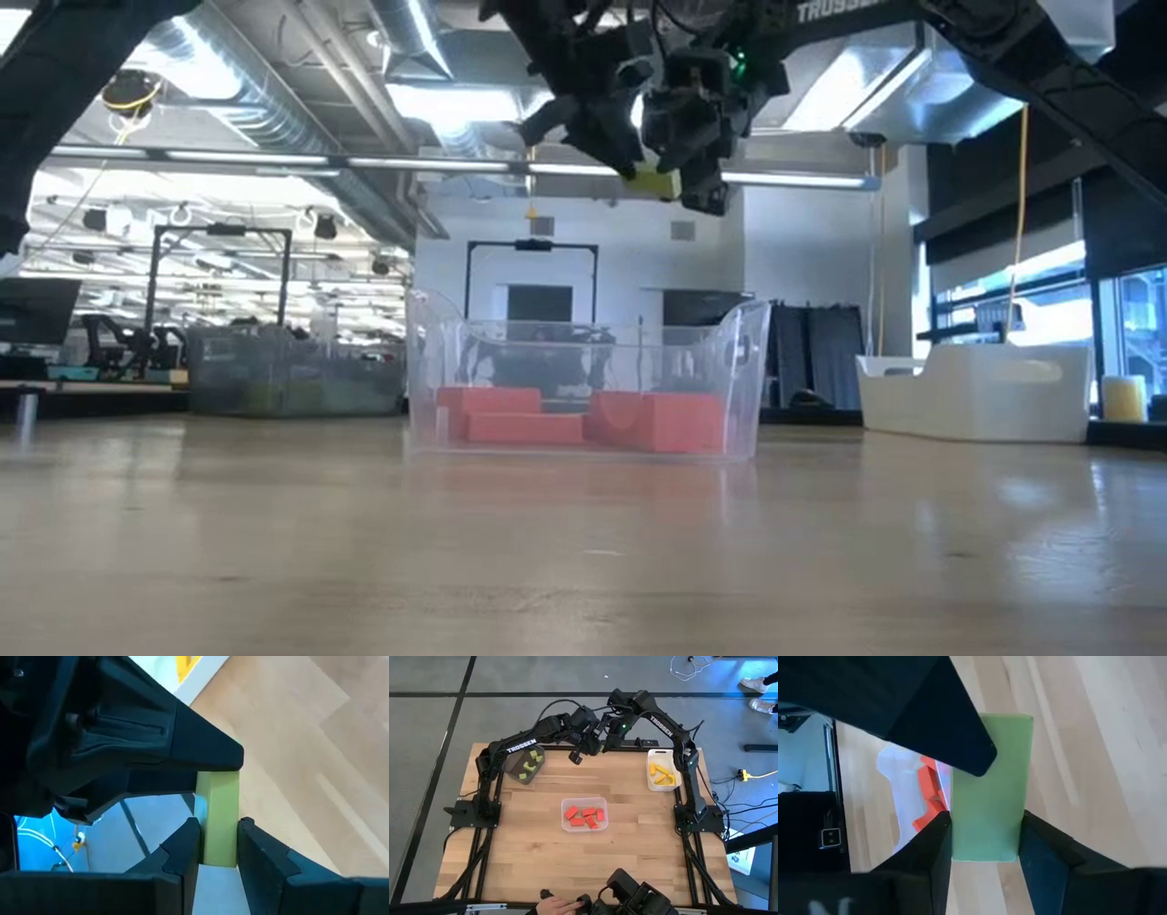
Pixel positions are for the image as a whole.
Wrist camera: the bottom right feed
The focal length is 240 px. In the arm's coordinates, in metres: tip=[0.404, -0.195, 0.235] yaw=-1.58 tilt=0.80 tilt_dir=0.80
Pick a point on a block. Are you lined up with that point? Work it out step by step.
Block: pixel (993, 784)
Going straight down, the gripper lands at: (986, 823)
Error right in the picture ≈ 0.013 m
Error up in the picture ≈ 0.015 m
Picture right, in the arm's axes = (cos(yaw), sin(yaw)) = (cos(-1.58), sin(-1.58)) = (-0.009, -1.000)
Picture up, in the arm's axes = (-sin(yaw), cos(yaw)) = (1.000, -0.009)
Move = error right × picture right + error up × picture up = 0.013 × (-0.009, -1.000) + 0.015 × (1.000, -0.009) = (0.015, -0.013) m
New position = tip + move = (0.404, -0.195) + (0.015, -0.013) = (0.419, -0.208) m
Distance to move = √(0.015² + (-0.013)²) = 0.01985 m
Lined up (within 0.02 m)? 0.01985 < 0.02, so yes
